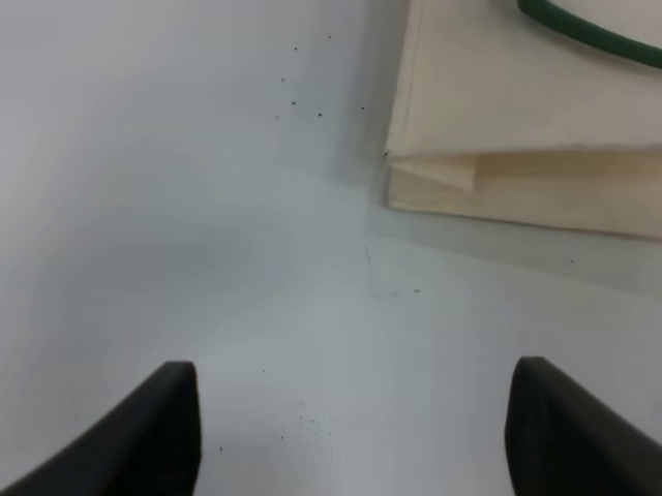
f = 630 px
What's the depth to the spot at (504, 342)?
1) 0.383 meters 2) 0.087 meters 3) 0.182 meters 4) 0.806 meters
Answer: 1
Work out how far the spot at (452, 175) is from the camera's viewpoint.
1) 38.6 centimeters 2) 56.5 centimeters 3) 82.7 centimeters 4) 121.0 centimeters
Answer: 1
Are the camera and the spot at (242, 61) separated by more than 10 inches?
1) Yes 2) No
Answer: 1
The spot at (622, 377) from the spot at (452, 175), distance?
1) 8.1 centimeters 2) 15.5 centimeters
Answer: 2
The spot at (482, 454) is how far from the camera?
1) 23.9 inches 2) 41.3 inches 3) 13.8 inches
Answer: 3
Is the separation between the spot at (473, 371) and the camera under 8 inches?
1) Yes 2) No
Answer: 2
